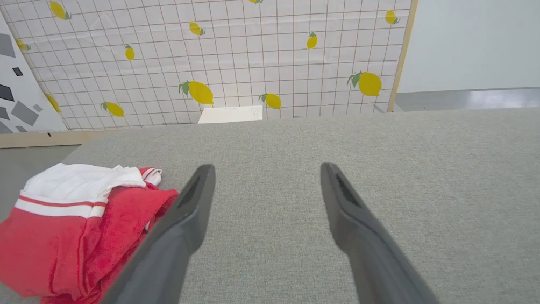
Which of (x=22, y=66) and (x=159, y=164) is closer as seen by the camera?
(x=159, y=164)

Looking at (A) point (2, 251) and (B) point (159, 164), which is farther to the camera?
(B) point (159, 164)

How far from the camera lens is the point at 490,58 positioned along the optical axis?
41.86 inches

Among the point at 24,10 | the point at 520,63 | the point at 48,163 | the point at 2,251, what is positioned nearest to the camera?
the point at 2,251

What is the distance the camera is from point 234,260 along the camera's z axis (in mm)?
229

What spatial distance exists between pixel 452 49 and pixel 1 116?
1.823 m

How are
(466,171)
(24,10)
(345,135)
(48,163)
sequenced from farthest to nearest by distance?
1. (48,163)
2. (24,10)
3. (345,135)
4. (466,171)

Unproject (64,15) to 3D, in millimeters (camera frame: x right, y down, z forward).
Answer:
(-633, -422, 756)

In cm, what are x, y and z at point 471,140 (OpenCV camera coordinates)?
(27.2, -1.6, 36.1)

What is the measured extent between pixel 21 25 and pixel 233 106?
2.388ft

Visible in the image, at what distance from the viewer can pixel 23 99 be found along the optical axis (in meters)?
0.924

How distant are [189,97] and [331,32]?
1.728 feet

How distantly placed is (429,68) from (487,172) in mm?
948

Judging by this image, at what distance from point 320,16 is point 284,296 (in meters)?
0.793

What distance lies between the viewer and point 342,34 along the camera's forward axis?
0.821m

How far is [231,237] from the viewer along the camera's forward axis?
24.7 centimetres

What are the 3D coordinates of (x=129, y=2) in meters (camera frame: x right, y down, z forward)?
(-0.416, -0.445, 0.744)

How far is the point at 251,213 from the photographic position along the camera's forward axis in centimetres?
26.8

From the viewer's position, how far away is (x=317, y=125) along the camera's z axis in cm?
42.1

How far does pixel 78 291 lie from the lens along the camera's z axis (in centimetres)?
17.3

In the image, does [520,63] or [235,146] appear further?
[520,63]

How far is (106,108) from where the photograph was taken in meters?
0.957
